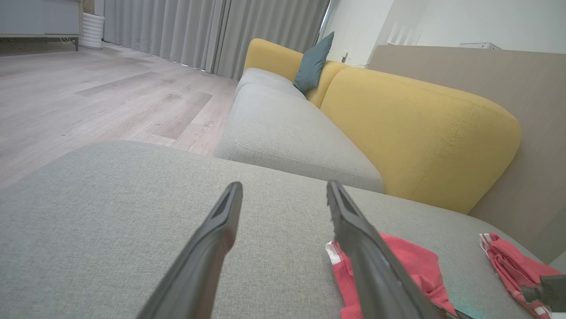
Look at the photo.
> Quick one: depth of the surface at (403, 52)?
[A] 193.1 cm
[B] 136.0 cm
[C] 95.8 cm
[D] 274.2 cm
[B] 136.0 cm
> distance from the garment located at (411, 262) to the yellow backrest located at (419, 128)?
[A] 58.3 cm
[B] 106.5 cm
[A] 58.3 cm
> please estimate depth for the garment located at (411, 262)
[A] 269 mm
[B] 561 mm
[A] 269 mm
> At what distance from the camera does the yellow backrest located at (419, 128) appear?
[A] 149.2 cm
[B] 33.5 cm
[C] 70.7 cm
[C] 70.7 cm
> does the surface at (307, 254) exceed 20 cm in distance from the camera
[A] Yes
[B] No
[A] Yes
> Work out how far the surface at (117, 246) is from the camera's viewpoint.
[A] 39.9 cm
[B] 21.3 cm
[B] 21.3 cm
